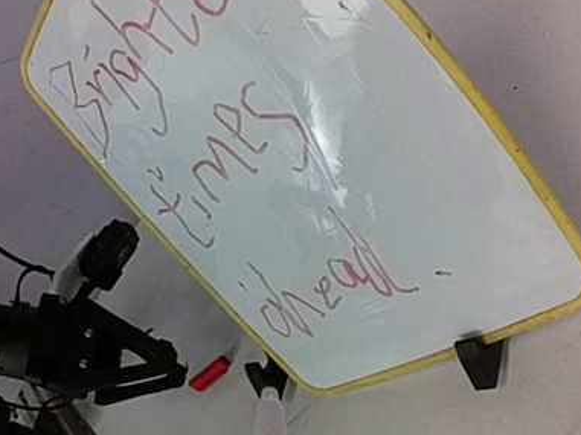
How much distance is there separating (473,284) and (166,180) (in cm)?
17.5

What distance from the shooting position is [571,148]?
0.998 feet

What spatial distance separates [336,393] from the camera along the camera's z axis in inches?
13.00

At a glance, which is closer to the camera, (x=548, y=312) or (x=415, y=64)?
(x=415, y=64)

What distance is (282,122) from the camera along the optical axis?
0.24 m

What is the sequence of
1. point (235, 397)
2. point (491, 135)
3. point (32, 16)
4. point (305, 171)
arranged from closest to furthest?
point (491, 135)
point (305, 171)
point (235, 397)
point (32, 16)

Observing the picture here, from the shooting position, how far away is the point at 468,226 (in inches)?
8.75

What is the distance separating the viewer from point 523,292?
8.88 inches

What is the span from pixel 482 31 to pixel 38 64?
360 mm

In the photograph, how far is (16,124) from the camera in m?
0.65

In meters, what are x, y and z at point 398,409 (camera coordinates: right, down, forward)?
(0.065, 0.113, 0.294)

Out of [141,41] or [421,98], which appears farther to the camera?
[141,41]

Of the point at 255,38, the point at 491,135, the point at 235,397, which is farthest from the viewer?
the point at 235,397

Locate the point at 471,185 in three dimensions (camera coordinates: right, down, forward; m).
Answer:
(0.076, -0.014, 0.212)

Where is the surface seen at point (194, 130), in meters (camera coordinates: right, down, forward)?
(-0.049, -0.045, 0.265)

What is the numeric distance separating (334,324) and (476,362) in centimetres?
8.5

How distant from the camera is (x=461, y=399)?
0.885 feet

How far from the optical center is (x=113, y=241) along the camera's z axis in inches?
15.61

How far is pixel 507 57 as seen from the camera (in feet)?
1.28

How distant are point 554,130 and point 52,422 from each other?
61.1 cm

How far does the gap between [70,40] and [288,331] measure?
8.54 inches

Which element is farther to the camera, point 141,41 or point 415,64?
point 141,41

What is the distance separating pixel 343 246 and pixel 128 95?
14.1cm
